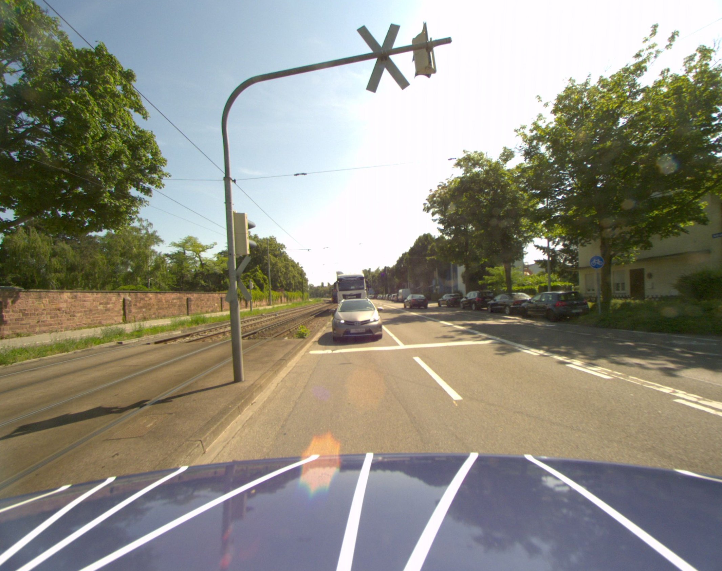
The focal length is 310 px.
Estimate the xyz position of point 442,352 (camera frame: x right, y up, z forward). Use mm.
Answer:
(2271, -1847, 8318)

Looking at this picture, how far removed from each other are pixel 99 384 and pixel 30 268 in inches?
2150

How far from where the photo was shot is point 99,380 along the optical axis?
21.3 feet

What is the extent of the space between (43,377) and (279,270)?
209 ft

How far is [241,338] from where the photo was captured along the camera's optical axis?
13.7 metres

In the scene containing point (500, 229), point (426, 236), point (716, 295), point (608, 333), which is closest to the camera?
point (608, 333)

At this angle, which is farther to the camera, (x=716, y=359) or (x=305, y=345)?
(x=305, y=345)

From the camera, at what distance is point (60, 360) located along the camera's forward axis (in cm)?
895

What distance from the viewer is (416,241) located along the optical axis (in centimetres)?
6436

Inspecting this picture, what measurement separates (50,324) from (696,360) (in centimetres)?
2336

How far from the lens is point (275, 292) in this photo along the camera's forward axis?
58.4 m

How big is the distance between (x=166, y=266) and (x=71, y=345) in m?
40.9

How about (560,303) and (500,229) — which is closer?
(560,303)

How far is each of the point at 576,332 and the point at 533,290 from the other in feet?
60.3

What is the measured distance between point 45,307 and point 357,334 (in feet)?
50.3

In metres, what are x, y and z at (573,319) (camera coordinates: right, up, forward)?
(10.36, -1.66, 14.56)

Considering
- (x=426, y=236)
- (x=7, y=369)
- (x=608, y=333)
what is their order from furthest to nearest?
(x=426, y=236) → (x=608, y=333) → (x=7, y=369)

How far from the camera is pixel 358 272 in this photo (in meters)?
26.5

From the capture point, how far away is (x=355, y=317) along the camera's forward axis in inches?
413

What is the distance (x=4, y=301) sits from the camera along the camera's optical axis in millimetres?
13113

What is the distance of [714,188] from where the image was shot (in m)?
12.0

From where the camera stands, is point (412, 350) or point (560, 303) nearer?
point (412, 350)

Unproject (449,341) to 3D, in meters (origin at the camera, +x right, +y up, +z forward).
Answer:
(2.89, -1.84, 9.84)
